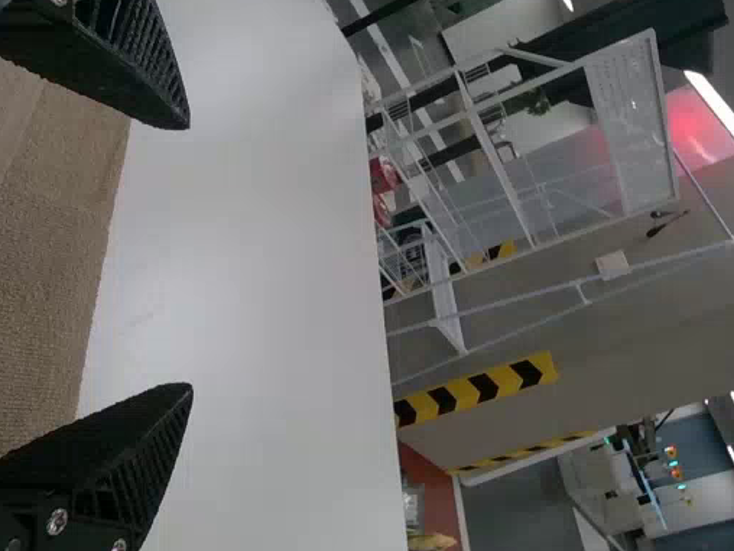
Depth ordering question: point <312, 3> in front of point <574, 404> relative to the camera?
yep

Depth ordering question: point <398, 495> in front of point <642, 38> relative to the camera?
yep

Depth ordering question: point <372, 18> in front of point <153, 288> relative to the camera?
nope

